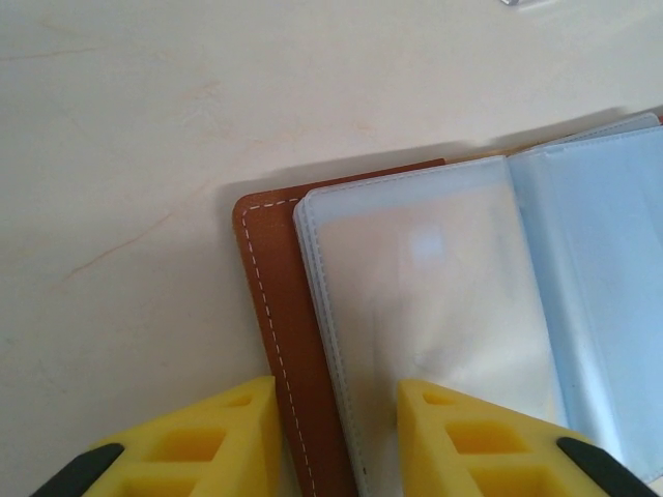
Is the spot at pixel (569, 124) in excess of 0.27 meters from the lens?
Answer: No
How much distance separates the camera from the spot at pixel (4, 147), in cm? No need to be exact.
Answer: 9 centimeters
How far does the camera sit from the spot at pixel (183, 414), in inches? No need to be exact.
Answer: 3 inches
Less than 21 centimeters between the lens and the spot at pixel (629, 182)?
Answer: Yes
